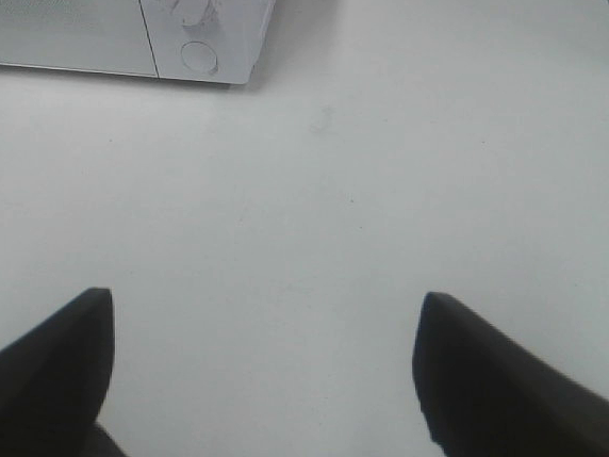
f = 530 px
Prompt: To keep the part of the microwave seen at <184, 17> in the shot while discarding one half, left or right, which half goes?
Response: Right

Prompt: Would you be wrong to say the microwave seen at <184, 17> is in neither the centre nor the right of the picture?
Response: No

